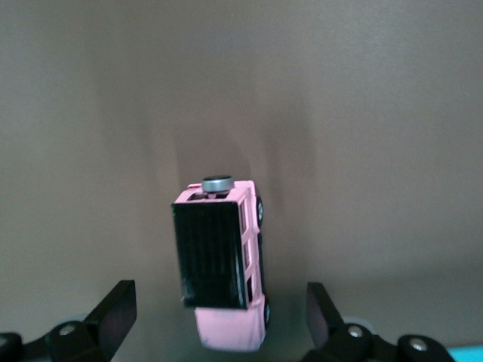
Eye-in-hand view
Q1. fingertips to the pink jeep toy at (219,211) under 9 centimetres? True or false?
A1. true

